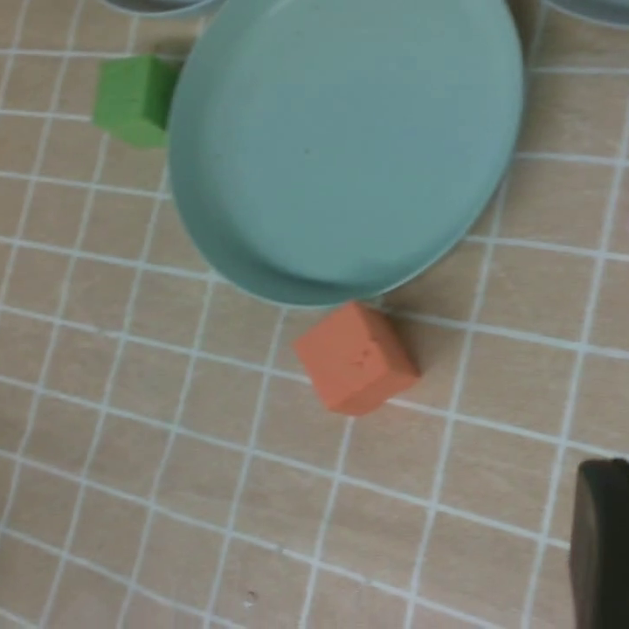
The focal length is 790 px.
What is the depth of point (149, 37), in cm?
47.0
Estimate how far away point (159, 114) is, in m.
0.423
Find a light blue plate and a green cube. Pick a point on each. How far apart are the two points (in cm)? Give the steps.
Light blue plate: at (347, 107), depth ≈ 39.7 cm
Green cube: at (137, 81), depth ≈ 41.9 cm
Offset in the image plane ≈ 11.3 cm
Depth offset = 41.9 - 39.7 = 2.2 cm
Total distance = sqrt(offset in the image plane^2 + depth offset^2) = sqrt(11.3^2 + 2.2^2) = 11.5 cm
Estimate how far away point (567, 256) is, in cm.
33.9
